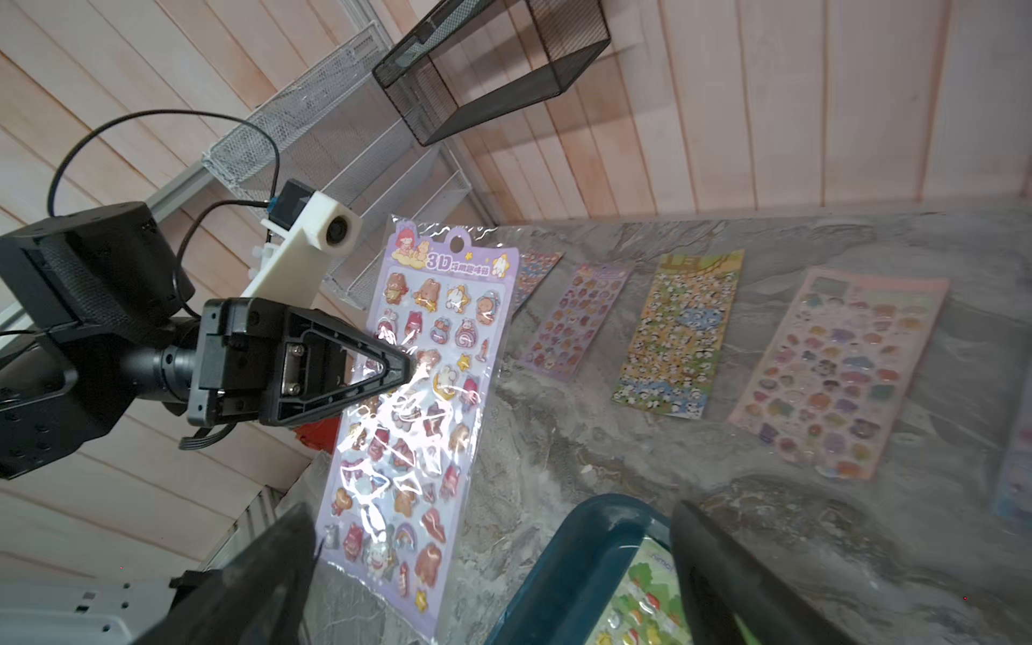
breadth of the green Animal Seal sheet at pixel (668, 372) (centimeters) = 10
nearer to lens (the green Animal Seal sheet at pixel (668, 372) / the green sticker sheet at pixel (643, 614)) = green sticker sheet
